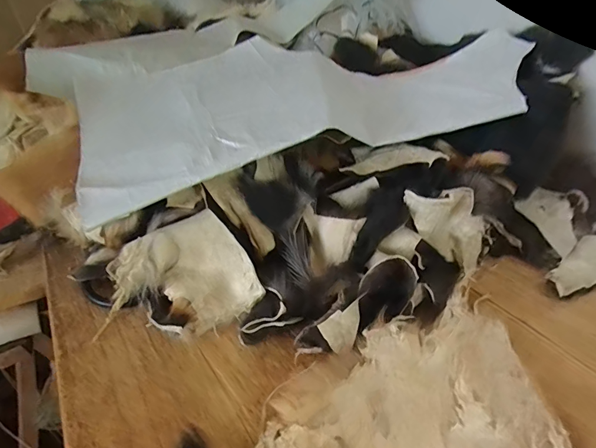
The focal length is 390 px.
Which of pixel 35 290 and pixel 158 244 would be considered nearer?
pixel 158 244

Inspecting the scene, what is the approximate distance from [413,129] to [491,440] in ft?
1.10

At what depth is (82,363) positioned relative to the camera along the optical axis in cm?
36.8

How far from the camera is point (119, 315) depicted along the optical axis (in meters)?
0.41

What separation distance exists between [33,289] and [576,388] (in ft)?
2.01

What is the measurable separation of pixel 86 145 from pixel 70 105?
114 millimetres

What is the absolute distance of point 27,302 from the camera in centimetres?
50.1

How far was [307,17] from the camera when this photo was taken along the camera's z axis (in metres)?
0.69

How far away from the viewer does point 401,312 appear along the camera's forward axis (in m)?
0.40

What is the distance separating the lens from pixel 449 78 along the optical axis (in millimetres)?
545

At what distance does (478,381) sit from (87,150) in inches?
20.02

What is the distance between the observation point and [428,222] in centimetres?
42.9

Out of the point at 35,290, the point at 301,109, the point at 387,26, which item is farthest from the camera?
the point at 387,26

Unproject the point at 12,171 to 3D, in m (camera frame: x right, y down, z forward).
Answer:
(-0.393, -0.073, 0.538)

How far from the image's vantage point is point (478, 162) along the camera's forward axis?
0.47 m

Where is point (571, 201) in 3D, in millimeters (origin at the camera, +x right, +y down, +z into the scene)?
(369, -30, 527)

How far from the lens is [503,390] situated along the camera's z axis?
1.135 feet

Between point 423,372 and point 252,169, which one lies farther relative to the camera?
point 252,169

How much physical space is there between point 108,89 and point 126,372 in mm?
406

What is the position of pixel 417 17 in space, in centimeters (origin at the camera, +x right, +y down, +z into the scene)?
(22.0, -37.8, 71.8)

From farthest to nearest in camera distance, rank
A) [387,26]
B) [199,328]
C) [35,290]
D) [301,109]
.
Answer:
1. [387,26]
2. [35,290]
3. [301,109]
4. [199,328]

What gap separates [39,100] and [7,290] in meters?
0.28

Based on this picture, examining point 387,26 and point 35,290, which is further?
point 387,26
